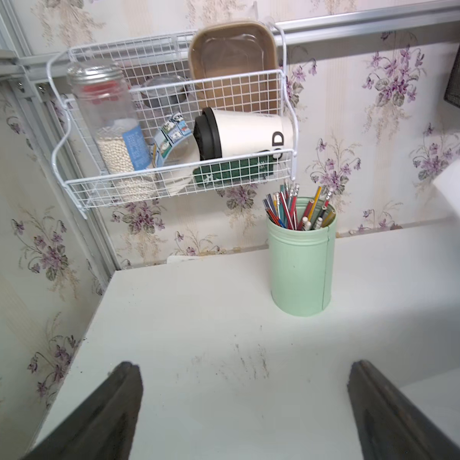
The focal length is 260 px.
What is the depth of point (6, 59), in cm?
37.9
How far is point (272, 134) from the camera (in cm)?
34.3
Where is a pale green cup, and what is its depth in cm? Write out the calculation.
Pixel: (301, 251)
Opposite edges: (270, 267), (332, 265)
Span in the image = √((332 - 270)² + (267 - 265)²) = 62 px
Physical span ≈ 9.4 cm
Depth = focal length × physical span / span in the image = 260 × 9.4 / 62 = 39.4 cm
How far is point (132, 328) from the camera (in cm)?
44.2
